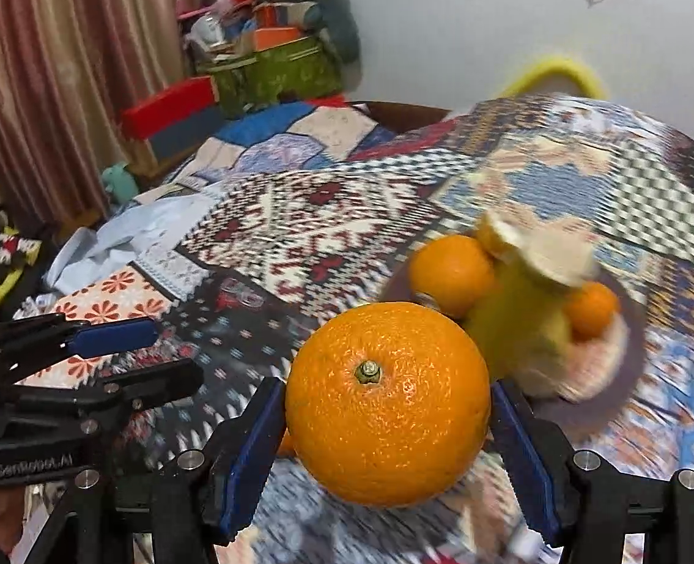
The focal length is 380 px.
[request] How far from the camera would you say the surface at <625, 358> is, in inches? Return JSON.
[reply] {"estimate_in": 7.6}
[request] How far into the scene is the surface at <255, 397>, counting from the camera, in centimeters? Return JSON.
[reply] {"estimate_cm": 10.5}
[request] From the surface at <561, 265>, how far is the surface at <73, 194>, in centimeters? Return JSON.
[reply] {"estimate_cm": 188.8}
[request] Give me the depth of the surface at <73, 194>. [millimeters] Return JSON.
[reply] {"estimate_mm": 1380}
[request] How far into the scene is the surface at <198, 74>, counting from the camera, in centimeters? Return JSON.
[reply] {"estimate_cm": 154.7}
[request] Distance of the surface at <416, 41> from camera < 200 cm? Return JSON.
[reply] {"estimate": true}
